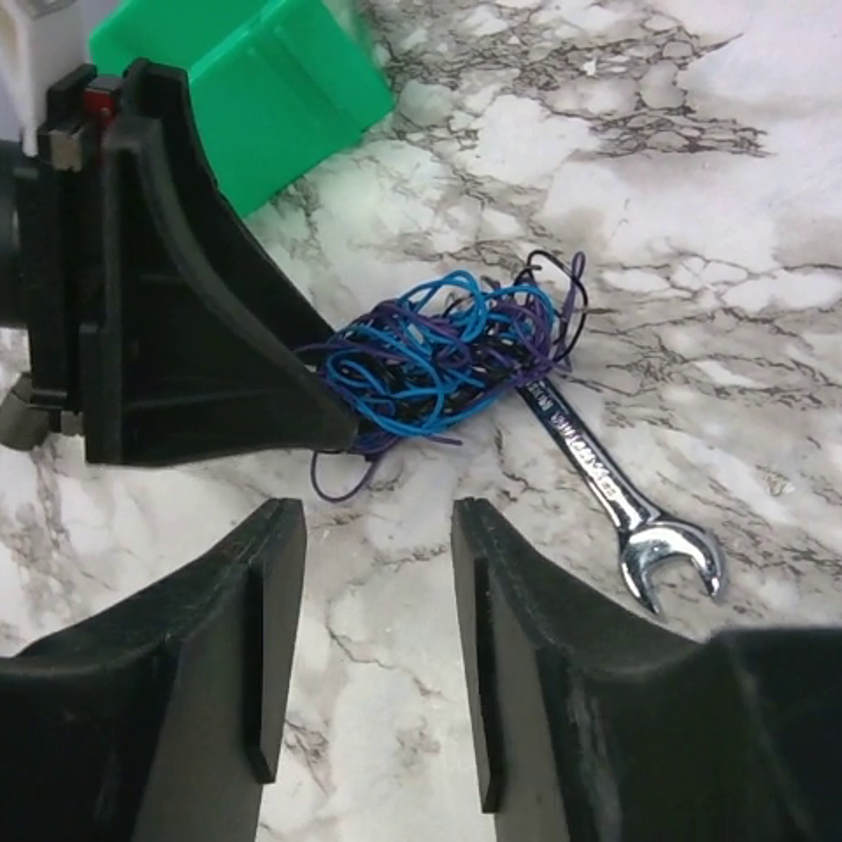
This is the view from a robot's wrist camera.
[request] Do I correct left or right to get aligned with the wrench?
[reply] Right
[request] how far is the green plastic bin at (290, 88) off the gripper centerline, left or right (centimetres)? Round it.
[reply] Left by 5 centimeters
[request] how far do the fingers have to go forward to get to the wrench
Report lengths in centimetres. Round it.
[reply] 3 centimeters
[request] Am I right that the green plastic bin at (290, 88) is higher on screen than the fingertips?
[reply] Yes
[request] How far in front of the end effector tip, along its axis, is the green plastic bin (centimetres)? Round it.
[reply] 24 centimeters
